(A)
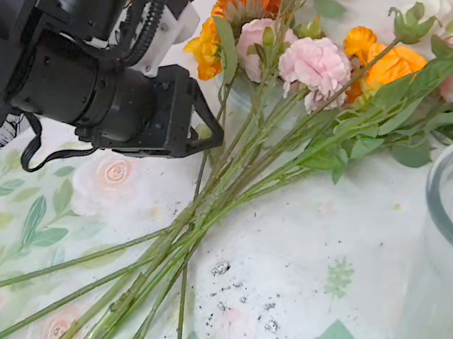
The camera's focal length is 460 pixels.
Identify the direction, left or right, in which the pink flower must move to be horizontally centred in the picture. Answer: left
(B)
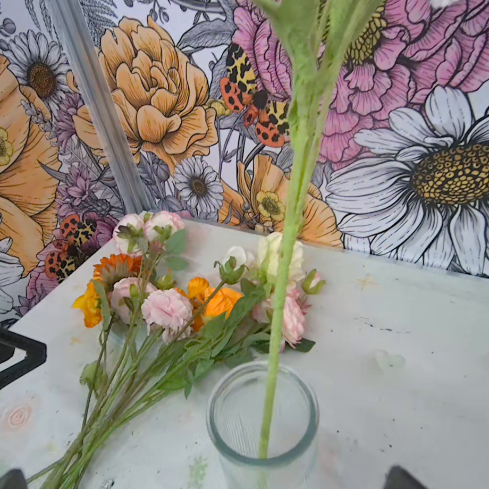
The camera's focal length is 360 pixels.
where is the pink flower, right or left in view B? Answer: left
